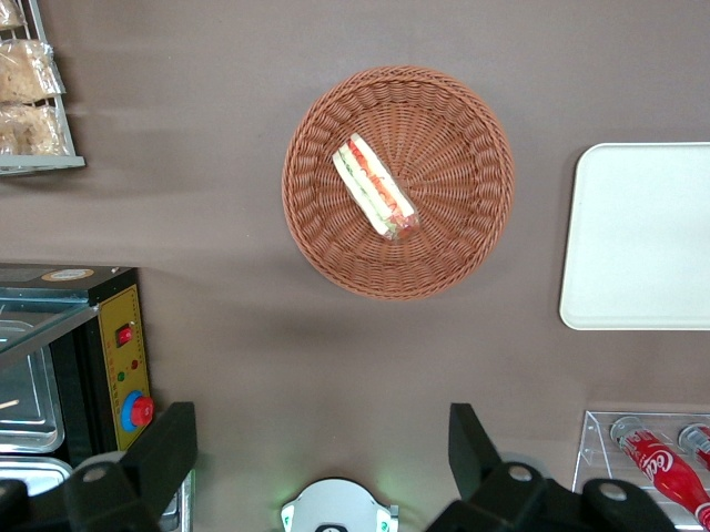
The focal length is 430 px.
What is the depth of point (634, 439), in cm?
62.5
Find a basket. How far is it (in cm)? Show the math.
Position in the image: (466, 237)
Edge pixels: (282, 182), (514, 182)
Size in pixels = 514 - 282 = 232 px
True size ≈ 29.2 cm
Depth = focal length × true size / size in pixels = 430 × 29.2 / 232 = 54.1 cm
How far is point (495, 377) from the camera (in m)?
0.667
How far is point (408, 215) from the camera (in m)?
0.483
